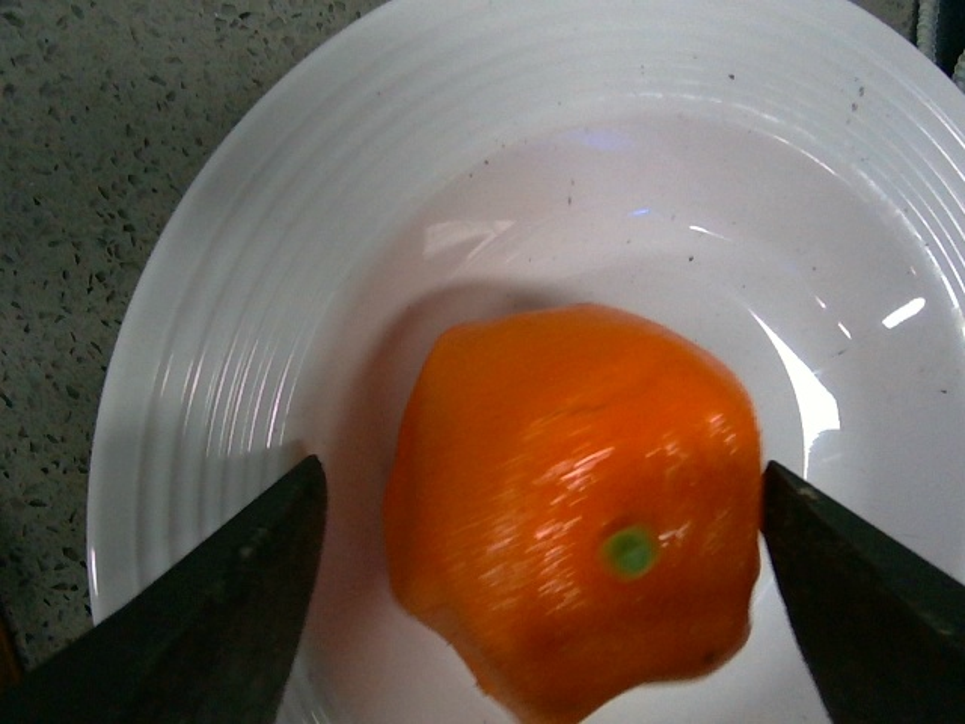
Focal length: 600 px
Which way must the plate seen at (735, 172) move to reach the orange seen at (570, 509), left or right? left
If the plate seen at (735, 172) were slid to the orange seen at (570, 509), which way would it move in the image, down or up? down
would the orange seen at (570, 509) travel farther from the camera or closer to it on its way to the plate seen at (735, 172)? farther
